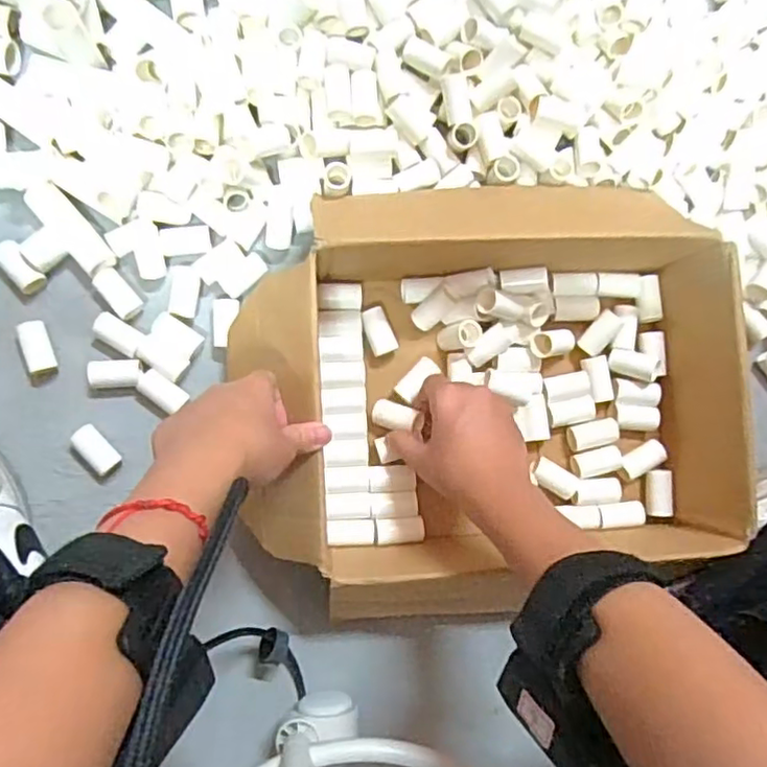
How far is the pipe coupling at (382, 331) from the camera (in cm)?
49.5
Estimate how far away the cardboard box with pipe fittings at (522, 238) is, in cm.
45.9
